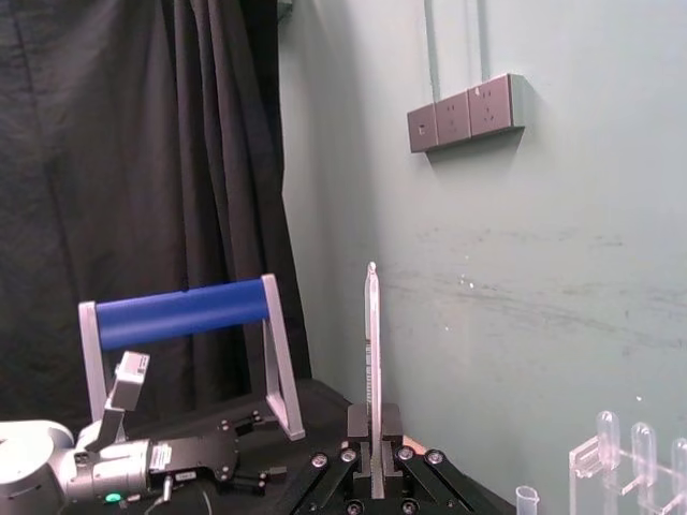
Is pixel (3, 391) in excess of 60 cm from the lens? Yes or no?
Yes.

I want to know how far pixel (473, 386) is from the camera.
92 cm from the camera.

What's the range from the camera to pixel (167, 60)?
119 cm from the camera.

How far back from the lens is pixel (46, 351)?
It's about 122 cm away.

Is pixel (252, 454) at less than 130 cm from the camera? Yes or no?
Yes.

